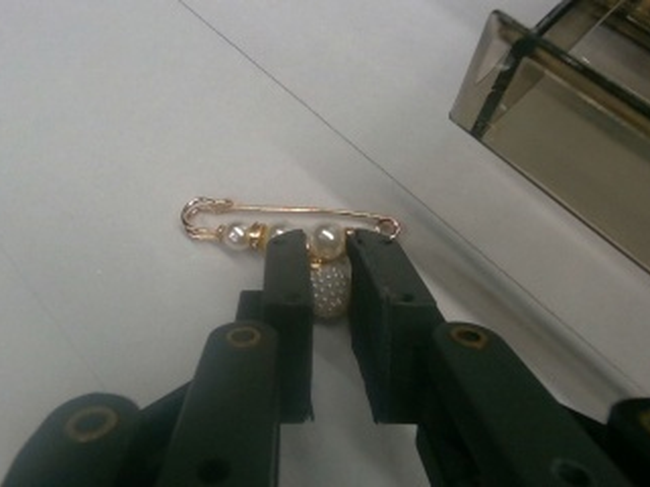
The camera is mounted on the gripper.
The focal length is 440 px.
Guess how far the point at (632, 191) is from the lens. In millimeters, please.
72 mm
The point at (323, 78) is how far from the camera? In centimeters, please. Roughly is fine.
13 cm
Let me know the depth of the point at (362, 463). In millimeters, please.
101 mm
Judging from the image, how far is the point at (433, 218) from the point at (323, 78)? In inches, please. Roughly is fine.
2 in
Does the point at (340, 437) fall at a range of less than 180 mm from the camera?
yes
